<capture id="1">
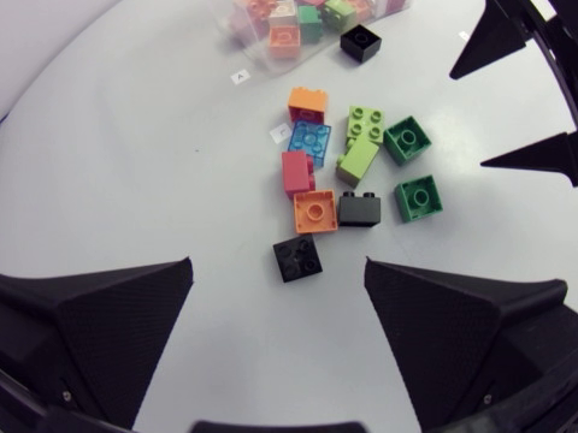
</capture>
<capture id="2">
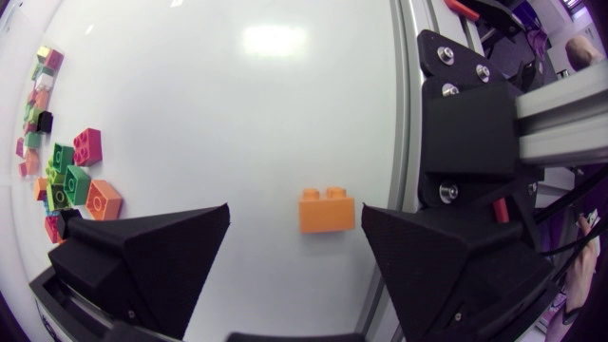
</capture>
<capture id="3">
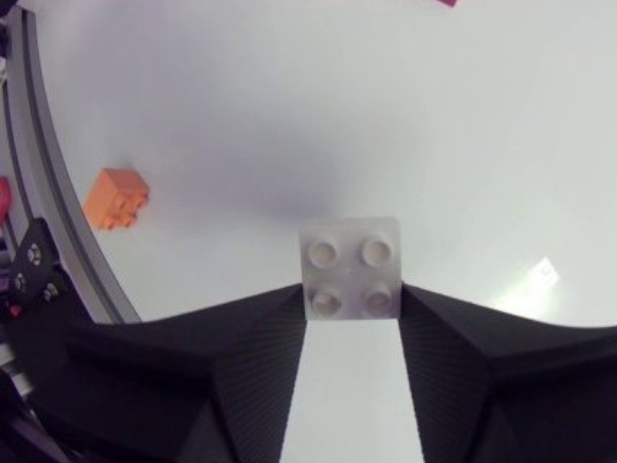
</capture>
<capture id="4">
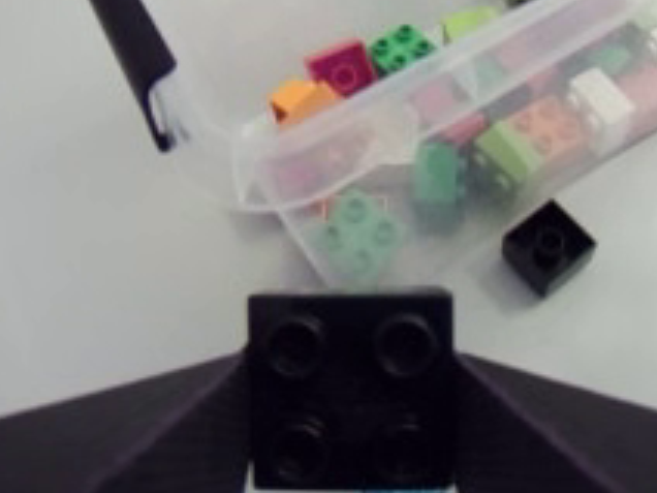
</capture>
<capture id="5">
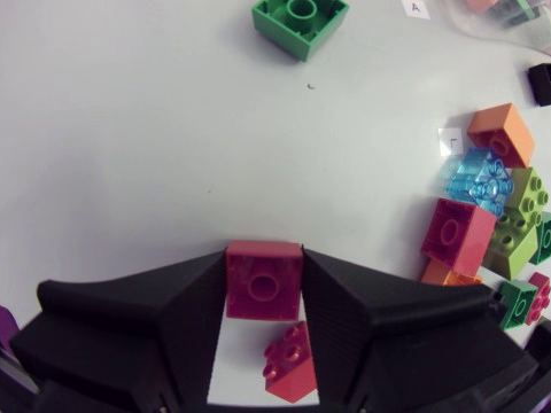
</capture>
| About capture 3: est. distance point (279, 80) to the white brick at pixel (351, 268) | 12.0 centimetres |
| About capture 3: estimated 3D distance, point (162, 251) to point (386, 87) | 16.2 centimetres |
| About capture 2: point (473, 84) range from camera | 10.7 centimetres |
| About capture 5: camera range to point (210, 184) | 12.0 centimetres |
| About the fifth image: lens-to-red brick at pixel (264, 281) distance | 10.3 centimetres |
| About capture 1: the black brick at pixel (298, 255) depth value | 20.8 centimetres |
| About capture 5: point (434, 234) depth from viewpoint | 12.0 centimetres |
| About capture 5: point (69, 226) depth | 12.3 centimetres |
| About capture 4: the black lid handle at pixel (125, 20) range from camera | 18.7 centimetres |
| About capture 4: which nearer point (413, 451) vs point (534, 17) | Point (413, 451) |
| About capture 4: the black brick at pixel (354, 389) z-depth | 10.4 centimetres |
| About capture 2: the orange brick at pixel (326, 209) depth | 11.6 centimetres |
